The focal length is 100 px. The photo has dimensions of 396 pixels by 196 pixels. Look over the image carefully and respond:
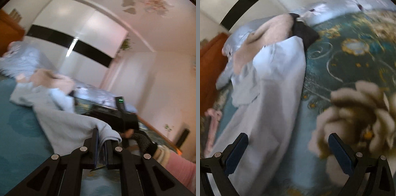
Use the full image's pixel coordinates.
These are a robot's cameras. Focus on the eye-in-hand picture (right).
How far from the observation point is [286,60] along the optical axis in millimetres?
234

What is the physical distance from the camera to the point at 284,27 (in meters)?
0.277

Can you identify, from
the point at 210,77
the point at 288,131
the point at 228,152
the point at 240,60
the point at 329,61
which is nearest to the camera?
the point at 228,152

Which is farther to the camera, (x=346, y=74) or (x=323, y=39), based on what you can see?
(x=323, y=39)

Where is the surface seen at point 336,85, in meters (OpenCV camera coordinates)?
(0.071, -0.024, 0.174)

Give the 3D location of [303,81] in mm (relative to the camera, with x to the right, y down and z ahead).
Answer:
(14, -37, 225)

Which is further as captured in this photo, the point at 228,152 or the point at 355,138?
the point at 355,138

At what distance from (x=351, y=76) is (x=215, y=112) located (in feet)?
2.150

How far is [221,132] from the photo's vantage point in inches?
14.48

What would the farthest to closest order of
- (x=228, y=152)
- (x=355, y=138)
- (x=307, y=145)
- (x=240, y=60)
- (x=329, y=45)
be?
(x=240, y=60) → (x=329, y=45) → (x=307, y=145) → (x=355, y=138) → (x=228, y=152)

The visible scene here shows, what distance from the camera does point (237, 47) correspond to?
2.509 feet

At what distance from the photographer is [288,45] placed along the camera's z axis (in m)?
0.247

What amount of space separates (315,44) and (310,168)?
0.322m

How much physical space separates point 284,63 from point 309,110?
0.423ft

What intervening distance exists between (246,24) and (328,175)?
1235 millimetres

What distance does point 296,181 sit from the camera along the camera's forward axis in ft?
0.373

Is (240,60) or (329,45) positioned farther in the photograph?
(240,60)

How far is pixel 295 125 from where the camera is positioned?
0.571 ft

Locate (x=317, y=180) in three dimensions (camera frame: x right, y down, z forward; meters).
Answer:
(0.031, 0.114, 0.102)

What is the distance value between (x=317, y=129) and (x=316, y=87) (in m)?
0.085

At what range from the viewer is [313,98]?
7.36 inches

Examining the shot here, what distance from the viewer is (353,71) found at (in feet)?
0.546

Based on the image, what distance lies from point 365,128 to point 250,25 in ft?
3.808
